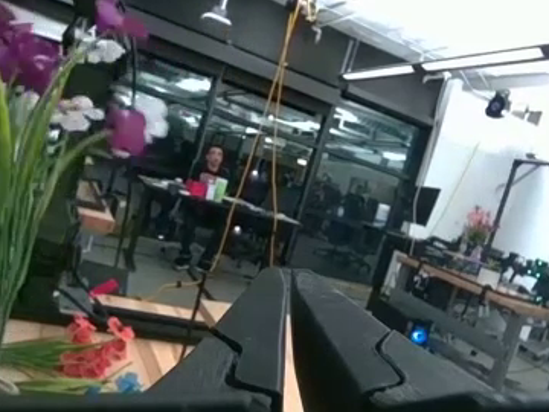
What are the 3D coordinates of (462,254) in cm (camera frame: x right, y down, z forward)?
(134.4, 34.4, 362.6)

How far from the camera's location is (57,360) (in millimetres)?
577

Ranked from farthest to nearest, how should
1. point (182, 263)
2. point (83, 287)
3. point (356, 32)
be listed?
1. point (356, 32)
2. point (182, 263)
3. point (83, 287)

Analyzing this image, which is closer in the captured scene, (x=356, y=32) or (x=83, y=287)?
(x=83, y=287)

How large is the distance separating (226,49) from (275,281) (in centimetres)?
441.2

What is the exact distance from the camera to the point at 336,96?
4709mm

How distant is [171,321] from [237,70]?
149.27 inches

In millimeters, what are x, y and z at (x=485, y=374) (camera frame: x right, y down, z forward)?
(1317, 1054, 3156)

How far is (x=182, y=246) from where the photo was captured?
410.0cm

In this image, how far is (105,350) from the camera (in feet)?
1.966

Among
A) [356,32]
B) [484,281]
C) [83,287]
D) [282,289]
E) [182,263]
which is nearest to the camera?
[282,289]

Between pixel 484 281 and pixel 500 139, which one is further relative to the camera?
pixel 500 139

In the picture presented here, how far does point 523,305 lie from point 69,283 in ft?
9.582

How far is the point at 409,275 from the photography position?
12.383ft

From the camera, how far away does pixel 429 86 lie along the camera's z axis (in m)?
5.034

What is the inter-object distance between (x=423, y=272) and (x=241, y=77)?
2.235 m

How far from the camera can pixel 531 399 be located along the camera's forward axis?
37mm

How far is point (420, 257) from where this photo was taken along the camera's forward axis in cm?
383.9

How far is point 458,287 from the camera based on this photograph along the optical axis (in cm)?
338.2

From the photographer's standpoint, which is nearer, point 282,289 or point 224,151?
point 282,289

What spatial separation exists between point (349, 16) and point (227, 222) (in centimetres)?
206.1

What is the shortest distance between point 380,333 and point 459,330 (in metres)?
3.433

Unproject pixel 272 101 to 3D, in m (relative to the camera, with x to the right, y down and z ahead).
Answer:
(-0.027, -0.943, 4.503)
